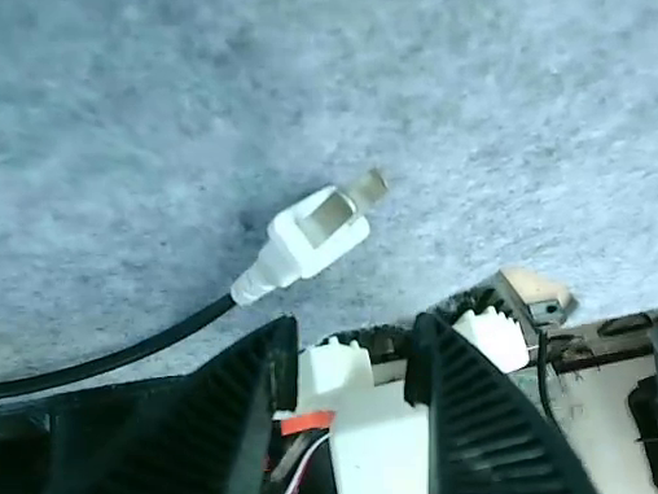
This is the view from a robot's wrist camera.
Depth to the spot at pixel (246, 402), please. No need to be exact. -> Approx. 4 in.
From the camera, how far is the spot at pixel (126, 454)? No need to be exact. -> Approx. 3 in.
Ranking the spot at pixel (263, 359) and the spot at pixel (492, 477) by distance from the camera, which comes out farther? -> The spot at pixel (263, 359).
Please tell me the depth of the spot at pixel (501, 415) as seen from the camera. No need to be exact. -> Approx. 4 in.
